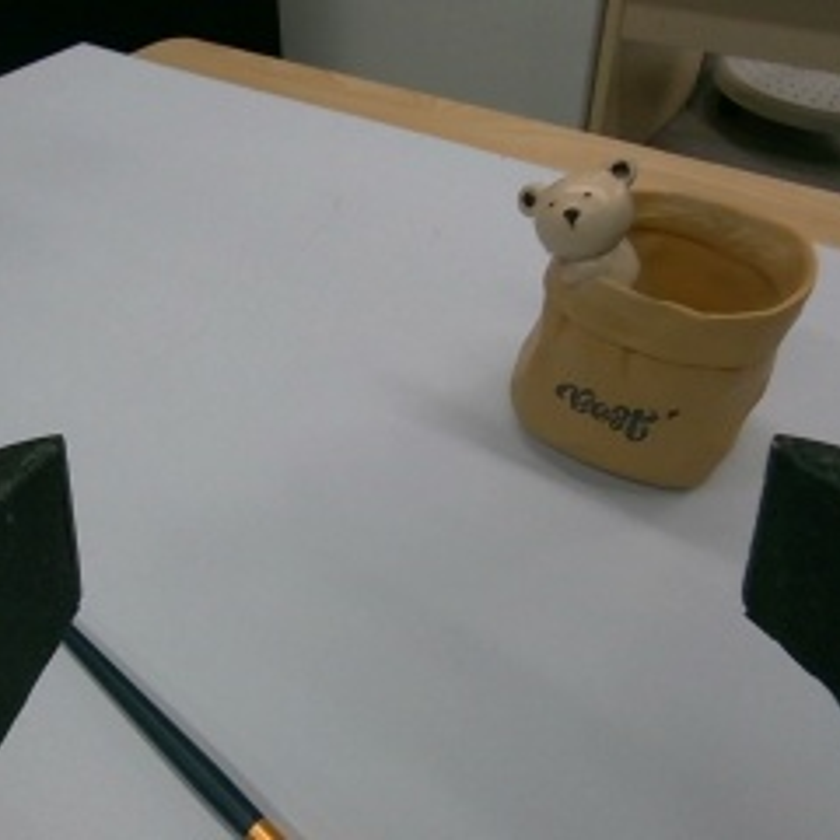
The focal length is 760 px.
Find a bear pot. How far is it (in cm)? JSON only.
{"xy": [656, 330], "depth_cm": 21.7}
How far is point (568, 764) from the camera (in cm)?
19.9
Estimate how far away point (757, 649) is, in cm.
21.8
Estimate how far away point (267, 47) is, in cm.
164.6
